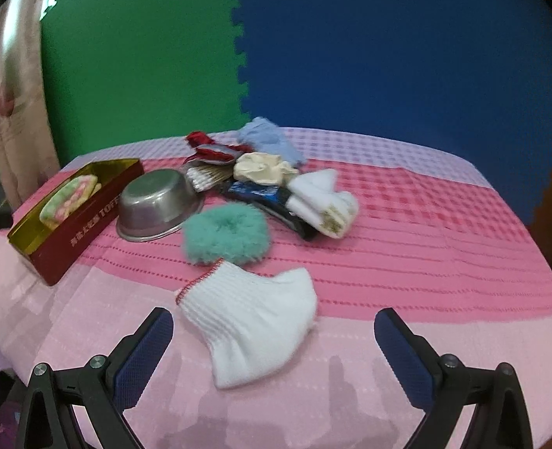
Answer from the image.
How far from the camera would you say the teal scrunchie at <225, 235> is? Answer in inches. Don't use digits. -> eight inches
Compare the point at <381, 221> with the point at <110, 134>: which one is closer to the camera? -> the point at <381, 221>
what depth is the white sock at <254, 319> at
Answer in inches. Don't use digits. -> six inches
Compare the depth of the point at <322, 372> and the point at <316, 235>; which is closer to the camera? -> the point at <322, 372>
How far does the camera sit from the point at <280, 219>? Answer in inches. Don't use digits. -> ten inches
